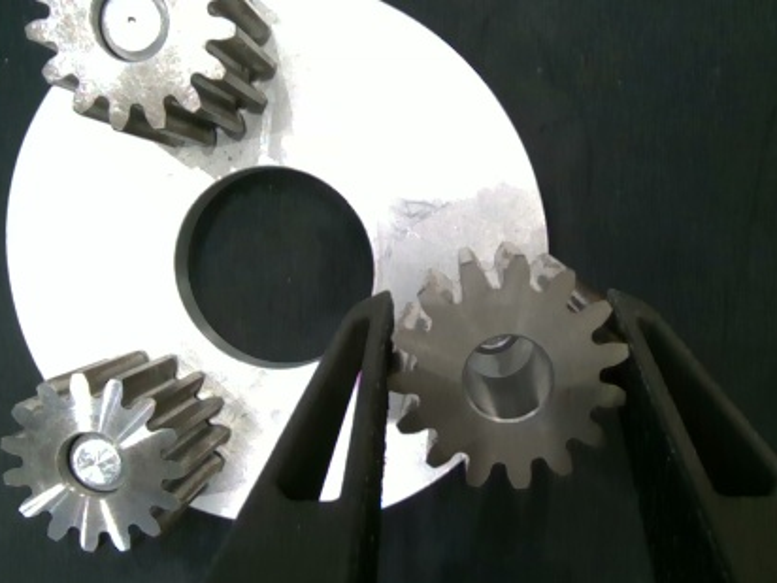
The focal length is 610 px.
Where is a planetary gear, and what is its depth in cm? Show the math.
Pixel: (161, 63)
Edge pixels: (44, 72), (274, 72)
Apparent size = 274 - 44 = 230 px
Physical size ~ 4.7 cm
Depth = focal length * physical size / apparent size = 610 * 4.7 / 230 = 12.5 cm
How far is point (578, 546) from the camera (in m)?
0.174
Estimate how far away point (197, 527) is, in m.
0.176
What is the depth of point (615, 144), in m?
0.154
